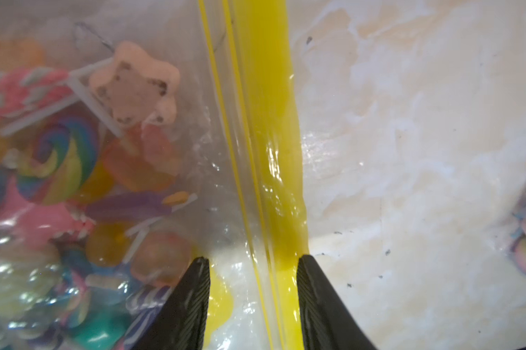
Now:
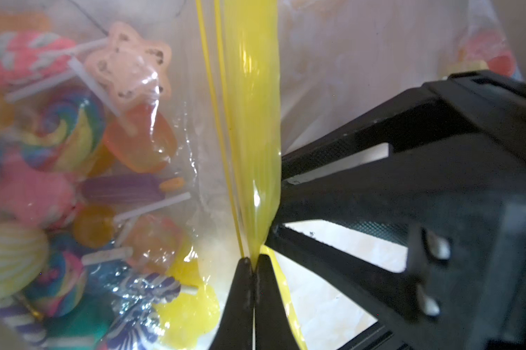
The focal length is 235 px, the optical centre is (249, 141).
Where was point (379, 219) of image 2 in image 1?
moved
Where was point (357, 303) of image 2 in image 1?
moved
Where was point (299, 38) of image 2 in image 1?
[363, 74]
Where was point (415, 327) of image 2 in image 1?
moved
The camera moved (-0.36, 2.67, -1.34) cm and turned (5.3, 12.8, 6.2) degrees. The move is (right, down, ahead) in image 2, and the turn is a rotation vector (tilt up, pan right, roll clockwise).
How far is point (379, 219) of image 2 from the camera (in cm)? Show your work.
Same point in image 1: it moved, so can't triangulate
Depth ≈ 6.9 cm
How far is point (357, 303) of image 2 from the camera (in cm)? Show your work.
Same point in image 1: it moved, so can't triangulate
Depth ≈ 8.8 cm
